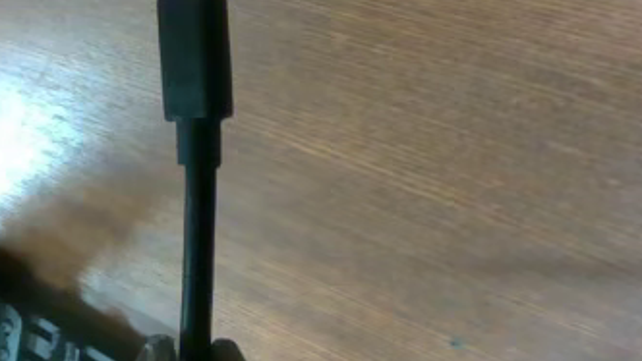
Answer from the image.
the depth at the point at column 51, row 192?
[A] 37.6 centimetres
[B] 126.4 centimetres
[C] 68.9 centimetres
[D] 231.8 centimetres
[A]
How far is the point at column 60, row 147 from where the picture was taken?
[A] 36.7 centimetres
[B] 5.8 centimetres
[C] 19.9 centimetres
[D] 10.8 centimetres
[A]
Identify the one closer to the camera: the point at column 76, row 271 or the point at column 366, row 234.
[A] the point at column 76, row 271
[B] the point at column 366, row 234
[B]
Please tell me the depth of the point at column 418, row 114 as seen from the camera.
[A] 52.6 centimetres
[B] 16.5 centimetres
[C] 29.4 centimetres
[D] 9.2 centimetres
[C]
What's the camera depth reading for the point at column 490, row 271?
[A] 18.8 centimetres
[B] 29.8 centimetres
[B]
In the actual world, the point at column 490, row 271 is how far from the point at column 366, row 234?
[A] 34.1 centimetres
[B] 5.6 centimetres
[C] 18.7 centimetres
[D] 10.2 centimetres
[B]
What is the distance between the camera and the point at column 486, row 228?
[A] 29.5 centimetres
[B] 20.0 centimetres
[C] 13.6 centimetres
[A]
From the point at column 76, row 271, how far is the point at column 60, row 147?
[A] 16.9 centimetres
[B] 7.9 centimetres
[C] 77.2 centimetres
[D] 36.2 centimetres
[B]
